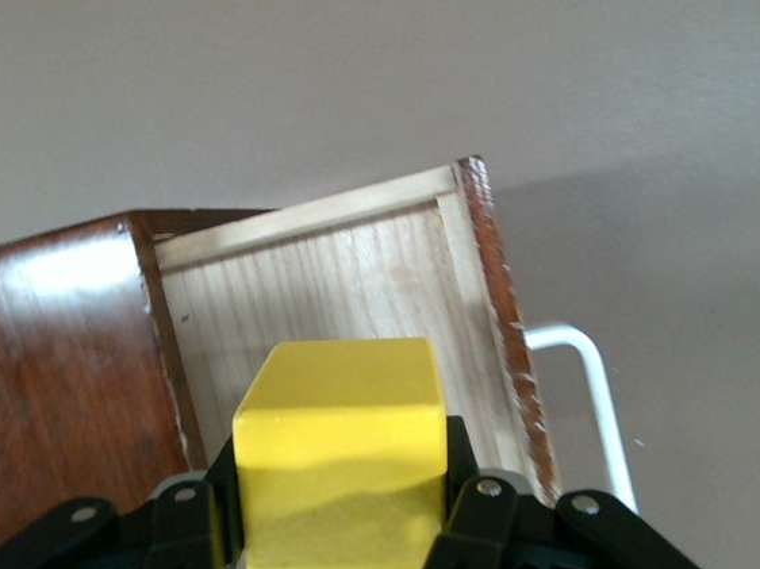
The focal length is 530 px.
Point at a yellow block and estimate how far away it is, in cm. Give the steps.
Pixel: (338, 423)
Edges: (235, 456), (445, 456)
Span in the image = 445 - 235 = 210 px
Physical span ≈ 4.9 cm
Distance = focal length × physical span / span in the image = 530 × 4.9 / 210 = 12.4 cm
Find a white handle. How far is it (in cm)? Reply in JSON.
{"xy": [540, 337], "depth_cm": 23.5}
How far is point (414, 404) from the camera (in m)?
0.125
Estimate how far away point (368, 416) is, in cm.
12.2
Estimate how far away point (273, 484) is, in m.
0.123
